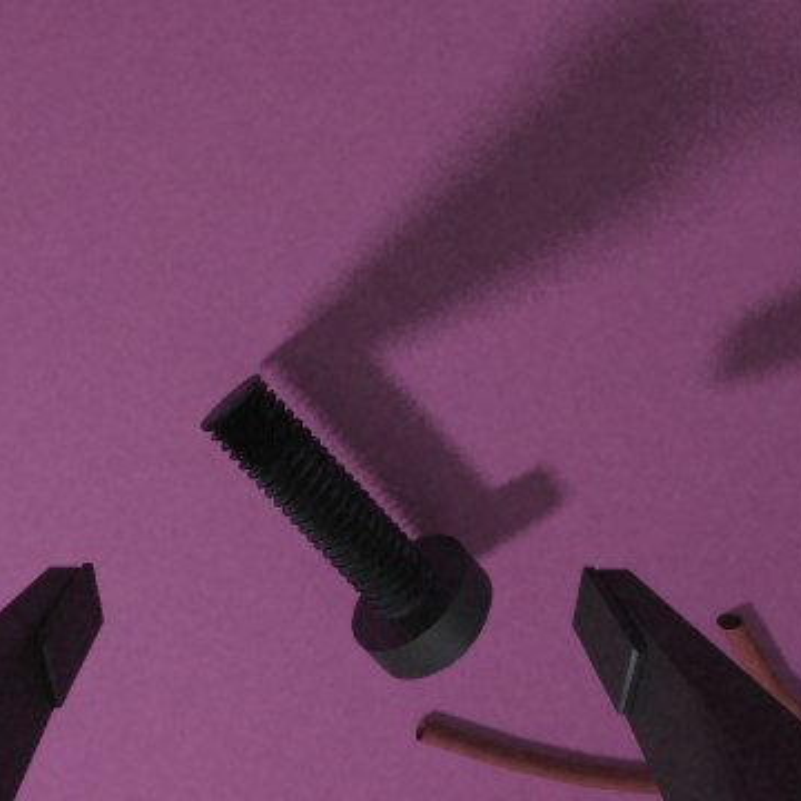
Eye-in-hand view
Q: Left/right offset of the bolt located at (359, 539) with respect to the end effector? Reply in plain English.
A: The left/right displacement of the bolt located at (359, 539) relative to the tool tip is 0.006 m to the right.
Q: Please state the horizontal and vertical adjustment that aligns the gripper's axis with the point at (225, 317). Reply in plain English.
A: To point right at the point at (225, 317), I need to shift 0.029 m to the left and 0.041 m up.
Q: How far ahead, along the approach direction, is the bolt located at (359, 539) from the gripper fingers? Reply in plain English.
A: The along-axis distance from the fingertips to the bolt located at (359, 539) works out to 0.026 m.
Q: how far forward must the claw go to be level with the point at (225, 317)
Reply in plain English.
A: The forward offset of the point at (225, 317) from the gripper's fingertips along the gripper's axis is 0.057 m.
